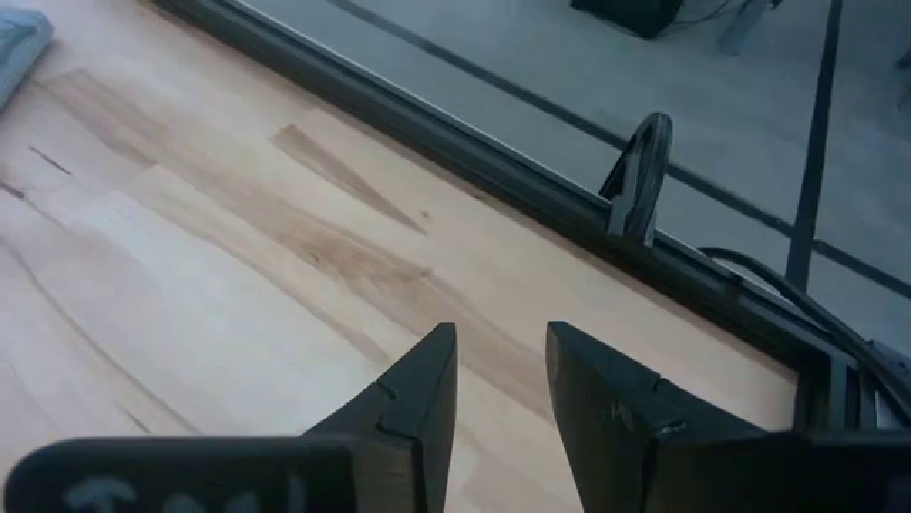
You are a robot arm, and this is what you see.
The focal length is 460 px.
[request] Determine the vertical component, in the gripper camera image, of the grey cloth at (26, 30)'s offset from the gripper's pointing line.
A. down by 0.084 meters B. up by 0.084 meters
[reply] B. up by 0.084 meters
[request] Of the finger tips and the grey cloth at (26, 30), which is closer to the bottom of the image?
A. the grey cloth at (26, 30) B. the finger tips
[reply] B. the finger tips
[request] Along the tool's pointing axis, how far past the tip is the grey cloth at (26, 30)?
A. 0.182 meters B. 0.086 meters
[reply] A. 0.182 meters
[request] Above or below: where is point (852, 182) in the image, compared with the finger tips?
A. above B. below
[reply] A. above
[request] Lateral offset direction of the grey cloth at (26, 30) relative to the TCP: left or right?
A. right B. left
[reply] B. left
